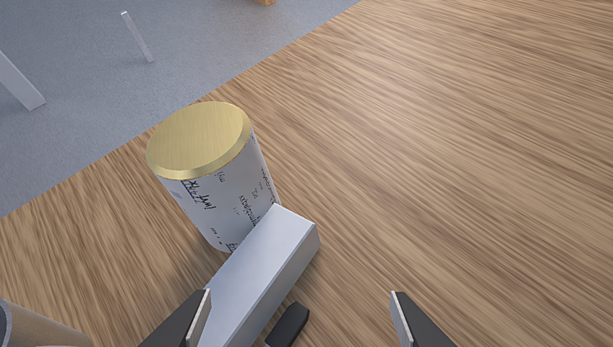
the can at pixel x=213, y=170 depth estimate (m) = 0.216
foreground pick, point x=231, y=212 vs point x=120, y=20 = point x=231, y=212
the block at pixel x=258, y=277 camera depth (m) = 0.241
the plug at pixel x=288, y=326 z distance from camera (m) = 0.246
